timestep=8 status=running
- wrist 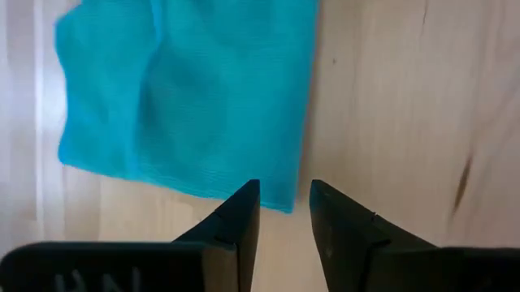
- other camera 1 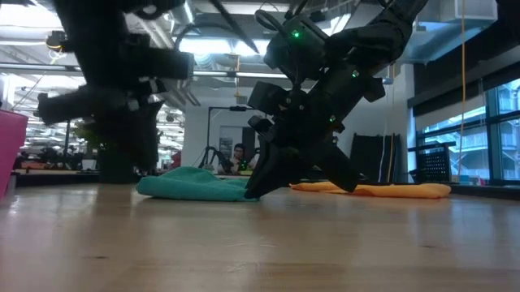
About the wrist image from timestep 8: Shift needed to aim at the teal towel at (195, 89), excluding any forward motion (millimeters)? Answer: 52 mm to the left and 34 mm up.
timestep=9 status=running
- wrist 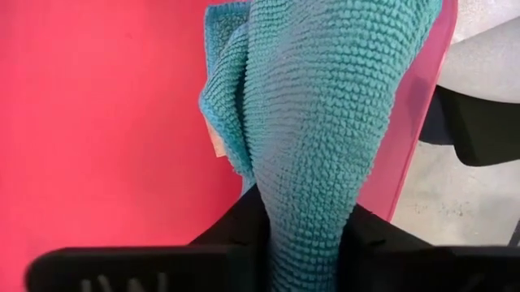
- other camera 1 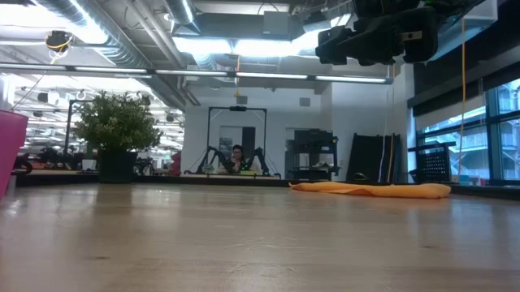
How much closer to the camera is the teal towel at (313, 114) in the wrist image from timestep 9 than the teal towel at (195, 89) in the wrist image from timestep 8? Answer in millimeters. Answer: 95 mm.
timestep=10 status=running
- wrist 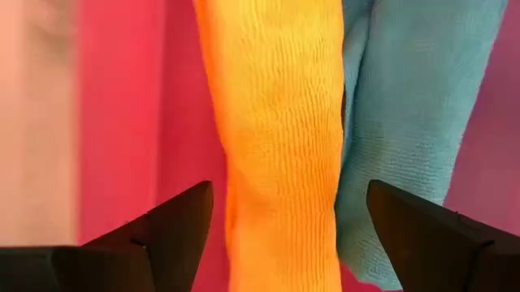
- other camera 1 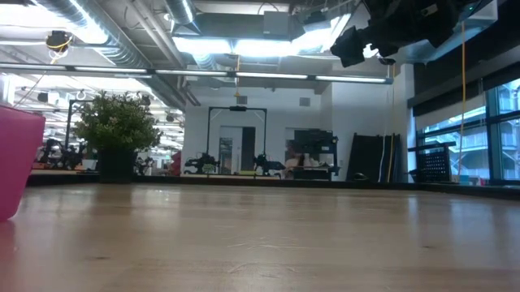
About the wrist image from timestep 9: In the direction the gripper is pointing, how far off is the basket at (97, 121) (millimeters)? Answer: 26 mm.
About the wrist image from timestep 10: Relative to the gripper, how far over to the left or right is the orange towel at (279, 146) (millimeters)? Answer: 4 mm to the left.
